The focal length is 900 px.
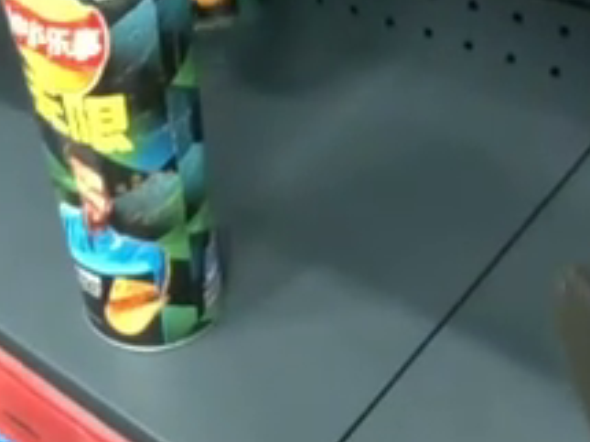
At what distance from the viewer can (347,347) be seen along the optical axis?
1.308 ft

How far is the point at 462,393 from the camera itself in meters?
0.38

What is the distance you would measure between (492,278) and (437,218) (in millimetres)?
45

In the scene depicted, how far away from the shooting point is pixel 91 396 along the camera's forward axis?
0.38 m

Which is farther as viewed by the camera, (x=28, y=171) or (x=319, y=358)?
(x=28, y=171)

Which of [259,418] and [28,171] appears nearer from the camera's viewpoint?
[259,418]

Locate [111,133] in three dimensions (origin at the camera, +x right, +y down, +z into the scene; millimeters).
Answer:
(-65, -31, 317)

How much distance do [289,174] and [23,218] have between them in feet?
0.47

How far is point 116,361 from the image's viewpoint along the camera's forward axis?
0.40 m

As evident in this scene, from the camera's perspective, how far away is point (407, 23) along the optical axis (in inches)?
21.83

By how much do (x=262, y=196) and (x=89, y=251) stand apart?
12.9cm

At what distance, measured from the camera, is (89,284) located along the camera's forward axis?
381 millimetres

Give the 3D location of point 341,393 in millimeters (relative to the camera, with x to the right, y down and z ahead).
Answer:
(19, 73, 380)

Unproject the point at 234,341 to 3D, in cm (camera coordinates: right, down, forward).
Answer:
(-2.8, 5.4, 40.3)

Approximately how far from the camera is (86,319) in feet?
1.36

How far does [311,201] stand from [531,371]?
0.14m

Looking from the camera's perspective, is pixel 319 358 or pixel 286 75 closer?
pixel 319 358

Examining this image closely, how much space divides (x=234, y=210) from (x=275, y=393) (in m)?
0.12

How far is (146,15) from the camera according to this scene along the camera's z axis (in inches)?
11.50

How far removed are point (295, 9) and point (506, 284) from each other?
0.25 meters

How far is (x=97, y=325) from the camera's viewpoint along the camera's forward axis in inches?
15.78
